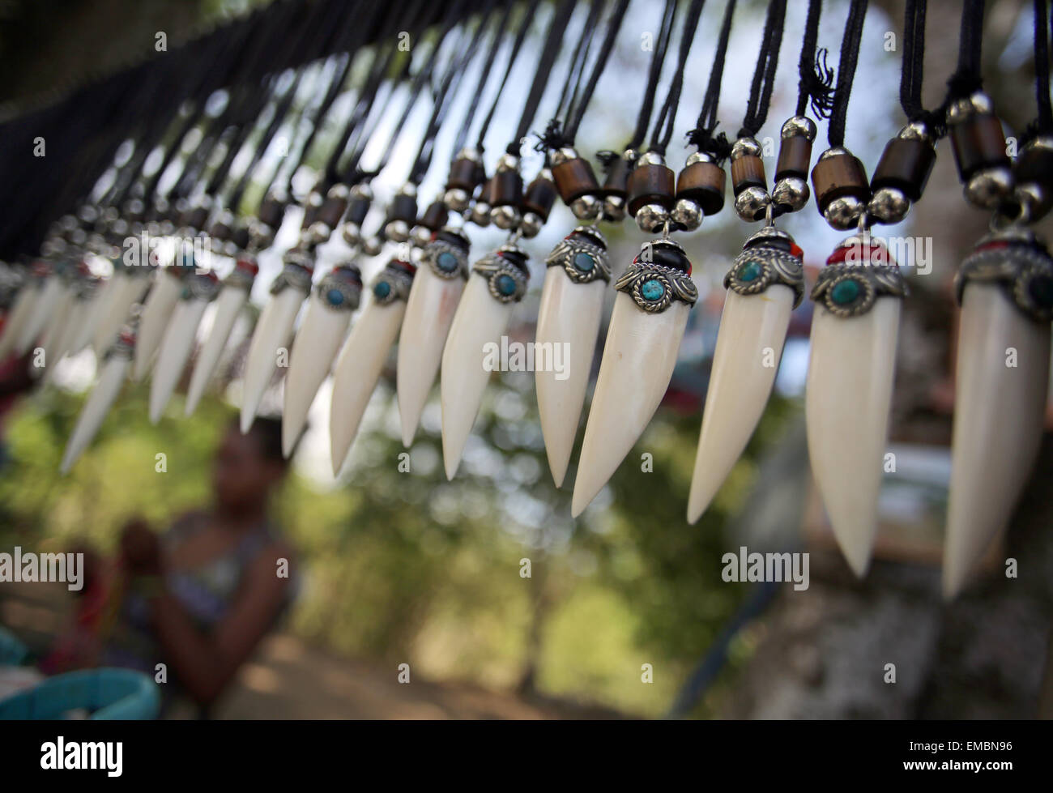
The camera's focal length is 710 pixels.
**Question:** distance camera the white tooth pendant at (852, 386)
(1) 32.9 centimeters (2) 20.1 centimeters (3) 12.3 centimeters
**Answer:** (3) 12.3 centimeters

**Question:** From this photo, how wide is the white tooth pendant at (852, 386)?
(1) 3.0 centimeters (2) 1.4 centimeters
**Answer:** (2) 1.4 centimeters

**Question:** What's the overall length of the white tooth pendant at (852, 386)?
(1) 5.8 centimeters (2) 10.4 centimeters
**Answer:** (1) 5.8 centimeters

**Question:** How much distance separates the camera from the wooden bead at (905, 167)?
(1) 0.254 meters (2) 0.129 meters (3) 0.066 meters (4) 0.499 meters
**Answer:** (2) 0.129 meters

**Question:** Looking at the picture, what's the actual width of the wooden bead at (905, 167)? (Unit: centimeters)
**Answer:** 1.1 centimeters

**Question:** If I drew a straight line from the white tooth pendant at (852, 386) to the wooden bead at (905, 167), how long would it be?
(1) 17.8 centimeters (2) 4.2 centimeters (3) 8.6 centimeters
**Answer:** (2) 4.2 centimeters

